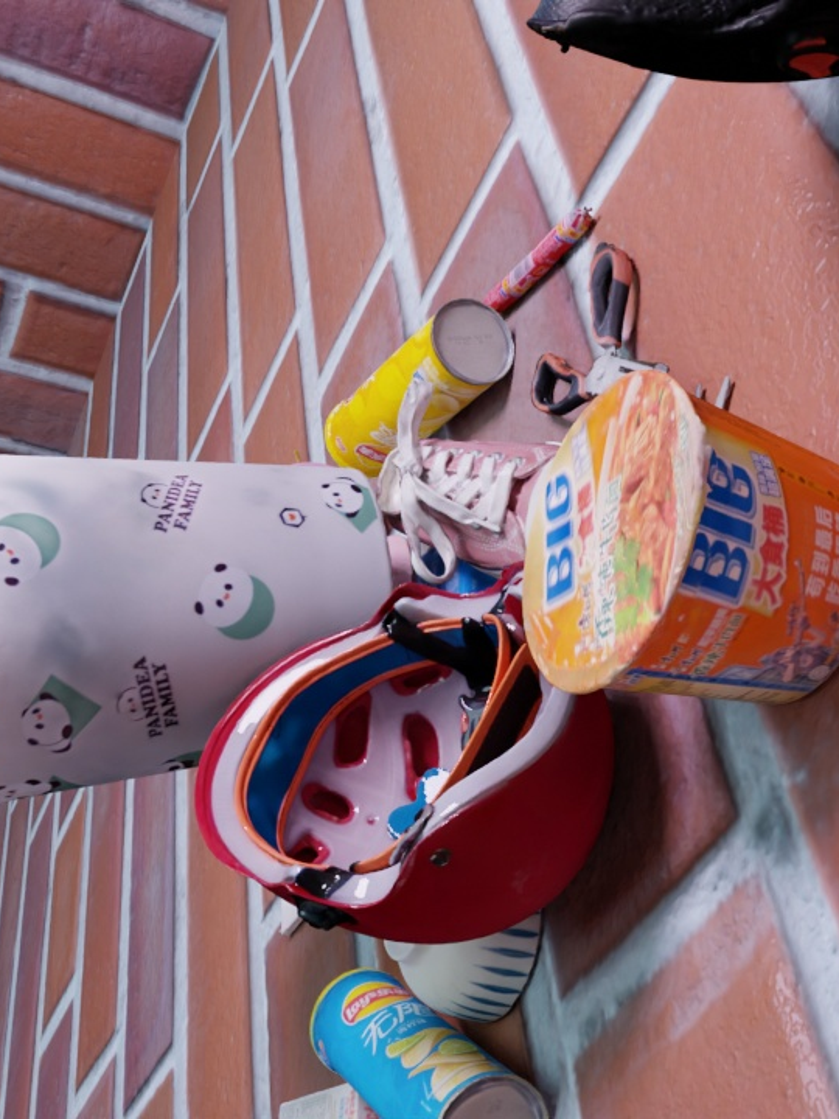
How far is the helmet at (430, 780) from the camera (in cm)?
79.9
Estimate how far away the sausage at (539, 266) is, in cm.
103.7
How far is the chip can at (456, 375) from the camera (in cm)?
113.3
